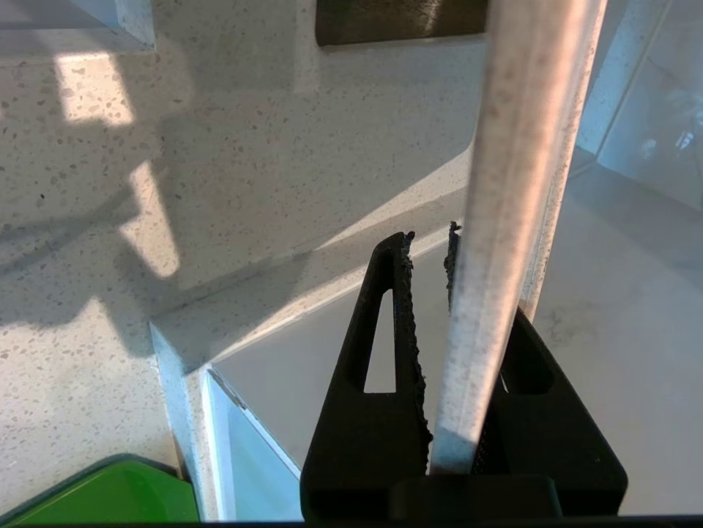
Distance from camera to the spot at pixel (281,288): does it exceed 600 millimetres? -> Nope.
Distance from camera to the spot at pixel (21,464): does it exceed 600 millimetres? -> Nope.
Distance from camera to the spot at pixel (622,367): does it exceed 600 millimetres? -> Nope.
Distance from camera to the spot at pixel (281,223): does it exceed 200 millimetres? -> Yep.
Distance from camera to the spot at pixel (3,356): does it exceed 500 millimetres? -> Nope.
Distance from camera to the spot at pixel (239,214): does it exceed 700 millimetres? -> Nope.
